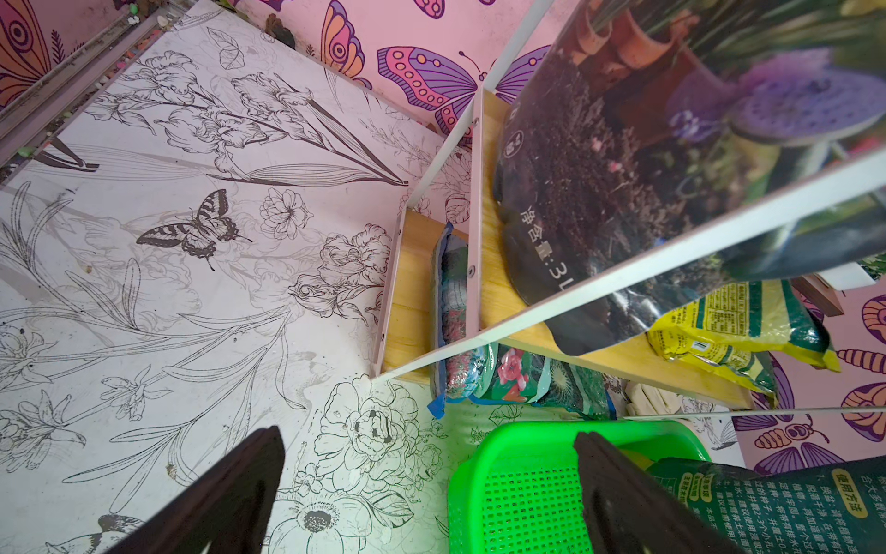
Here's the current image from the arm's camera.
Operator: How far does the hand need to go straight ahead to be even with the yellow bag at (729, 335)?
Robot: 10.3 cm
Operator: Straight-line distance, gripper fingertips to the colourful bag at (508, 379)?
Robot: 22.1 cm
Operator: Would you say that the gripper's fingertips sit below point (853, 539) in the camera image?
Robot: No
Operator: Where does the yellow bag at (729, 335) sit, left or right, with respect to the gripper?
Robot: Right
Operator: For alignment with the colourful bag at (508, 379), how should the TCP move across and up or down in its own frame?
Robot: 7.6 cm right / 13.2 cm down
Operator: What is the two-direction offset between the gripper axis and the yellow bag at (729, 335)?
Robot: 19.9 cm right / 3.9 cm down
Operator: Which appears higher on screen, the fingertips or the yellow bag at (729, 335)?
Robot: The yellow bag at (729, 335)
